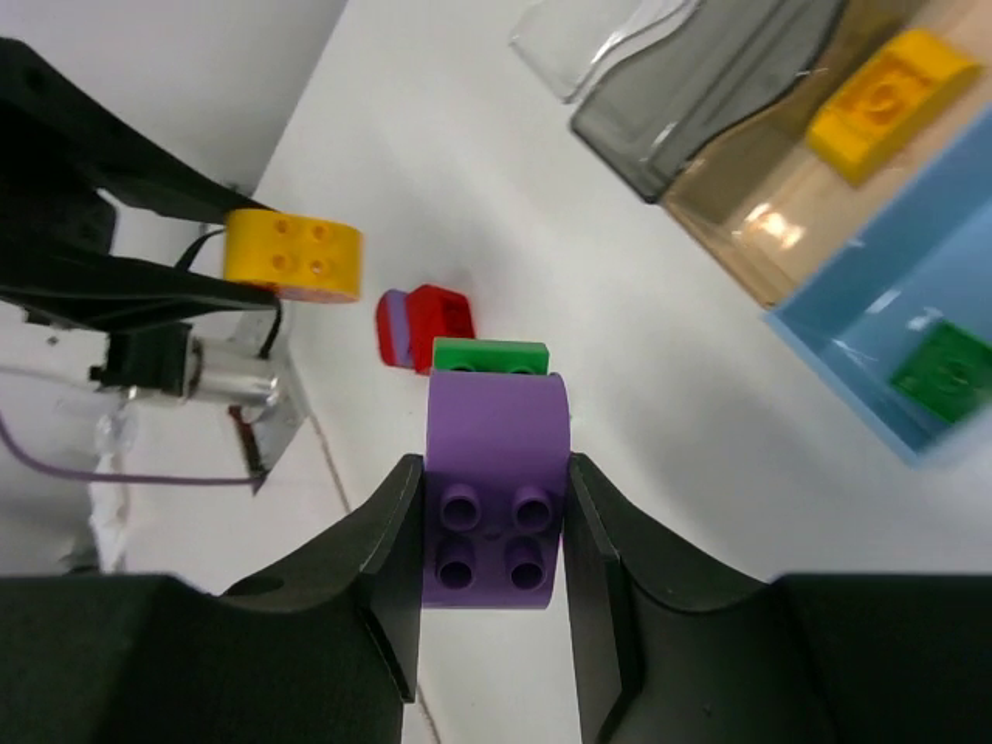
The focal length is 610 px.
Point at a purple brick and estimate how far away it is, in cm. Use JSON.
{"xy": [498, 427], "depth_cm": 13.5}
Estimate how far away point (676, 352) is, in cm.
33.8
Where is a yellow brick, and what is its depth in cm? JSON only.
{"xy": [918, 73], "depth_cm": 25.3}
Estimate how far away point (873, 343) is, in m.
0.27
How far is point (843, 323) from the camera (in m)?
0.27
